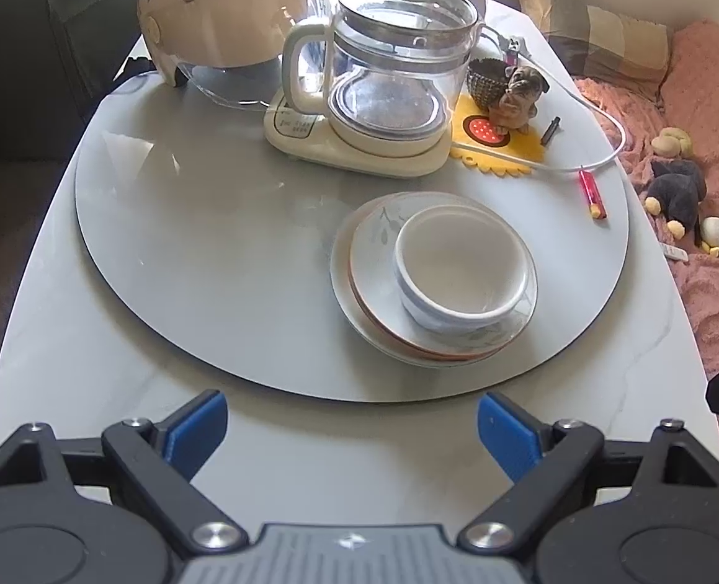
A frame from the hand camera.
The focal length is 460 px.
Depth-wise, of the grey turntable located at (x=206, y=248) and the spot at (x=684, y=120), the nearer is the grey turntable located at (x=206, y=248).
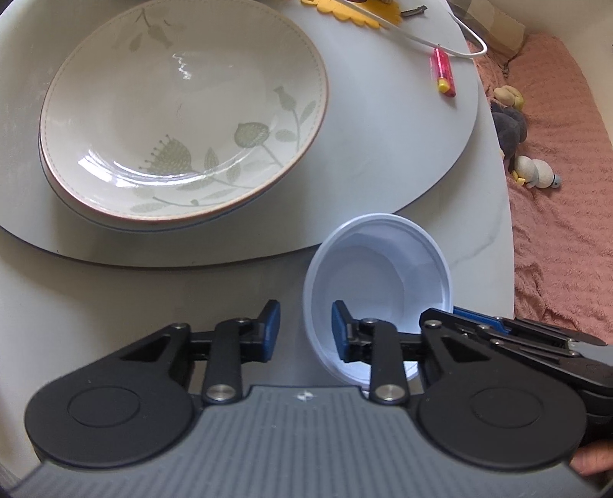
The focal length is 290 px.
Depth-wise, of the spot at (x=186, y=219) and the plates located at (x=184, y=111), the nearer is the spot at (x=186, y=219).
